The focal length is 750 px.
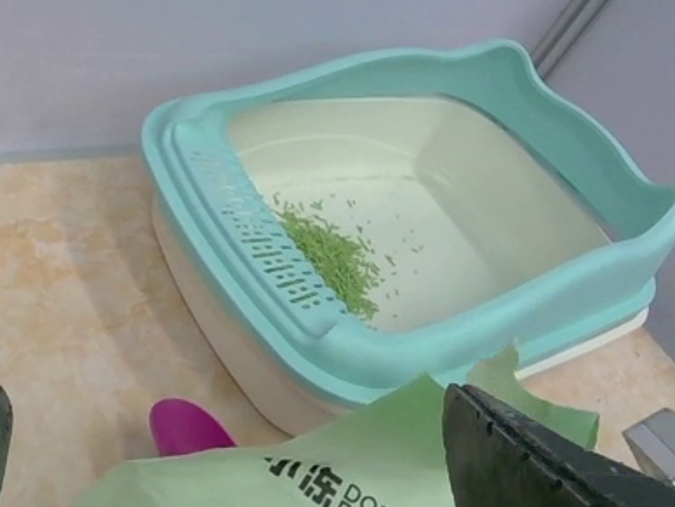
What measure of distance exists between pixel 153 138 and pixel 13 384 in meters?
0.22

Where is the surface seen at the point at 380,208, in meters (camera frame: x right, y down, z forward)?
(0.042, -0.048, 0.835)

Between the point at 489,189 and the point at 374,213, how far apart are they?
0.478 ft

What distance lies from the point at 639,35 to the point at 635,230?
323mm

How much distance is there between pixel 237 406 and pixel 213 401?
0.02 metres

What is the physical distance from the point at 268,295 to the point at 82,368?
0.15 meters

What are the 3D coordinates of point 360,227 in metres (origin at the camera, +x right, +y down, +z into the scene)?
(0.021, -0.026, 0.796)

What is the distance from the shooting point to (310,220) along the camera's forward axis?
30.04 inches

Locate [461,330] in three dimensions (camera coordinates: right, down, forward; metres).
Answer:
(0.084, 0.054, 0.541)

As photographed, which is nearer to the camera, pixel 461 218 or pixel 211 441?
pixel 211 441

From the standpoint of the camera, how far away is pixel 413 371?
51.5cm

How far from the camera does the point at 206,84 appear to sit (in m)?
0.74

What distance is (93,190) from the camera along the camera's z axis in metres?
0.66

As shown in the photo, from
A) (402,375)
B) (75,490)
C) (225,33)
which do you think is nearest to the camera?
(75,490)

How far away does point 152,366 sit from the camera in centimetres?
55.8

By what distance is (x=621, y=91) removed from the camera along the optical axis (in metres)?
0.99

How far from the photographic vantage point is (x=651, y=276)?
714mm

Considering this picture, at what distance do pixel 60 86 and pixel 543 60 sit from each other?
2.144 feet

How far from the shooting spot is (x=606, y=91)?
100.1 centimetres

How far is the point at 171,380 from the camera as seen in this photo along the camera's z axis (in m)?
0.56

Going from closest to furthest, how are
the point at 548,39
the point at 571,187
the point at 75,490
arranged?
1. the point at 75,490
2. the point at 571,187
3. the point at 548,39

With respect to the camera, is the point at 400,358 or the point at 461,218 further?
the point at 461,218

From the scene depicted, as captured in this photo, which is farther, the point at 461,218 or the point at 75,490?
the point at 461,218
